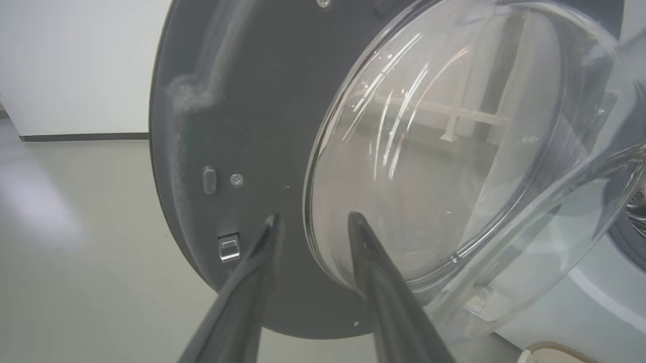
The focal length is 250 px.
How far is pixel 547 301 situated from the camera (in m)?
0.430

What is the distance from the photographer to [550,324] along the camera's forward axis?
0.438 m

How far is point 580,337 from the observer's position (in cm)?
40.3

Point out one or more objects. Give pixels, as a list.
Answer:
- washing machine door (227, 126)
- bulging glass bowl (429, 150)
- small metal latch (228, 248)

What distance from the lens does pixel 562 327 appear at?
42.2 centimetres

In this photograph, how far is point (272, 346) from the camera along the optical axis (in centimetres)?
50.2

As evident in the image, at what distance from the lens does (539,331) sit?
0.458 meters
